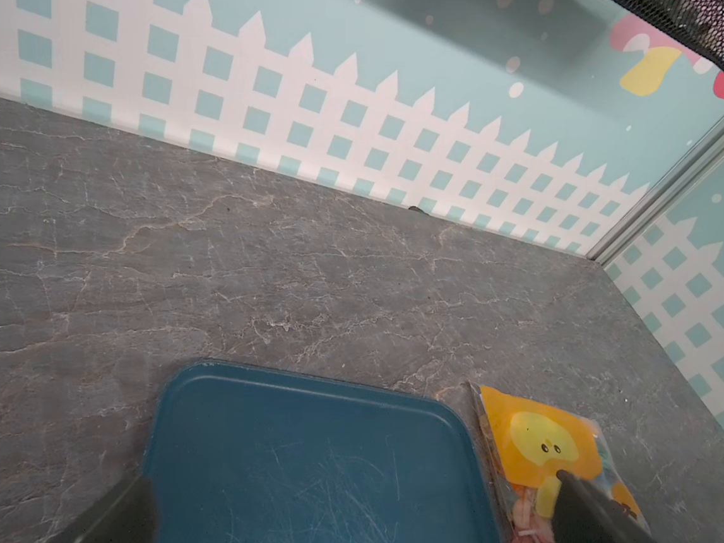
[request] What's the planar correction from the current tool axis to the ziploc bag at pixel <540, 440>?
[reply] Right: 185 millimeters, then down: 242 millimeters.
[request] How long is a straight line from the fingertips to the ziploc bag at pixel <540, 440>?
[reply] Roughly 383 millimeters.
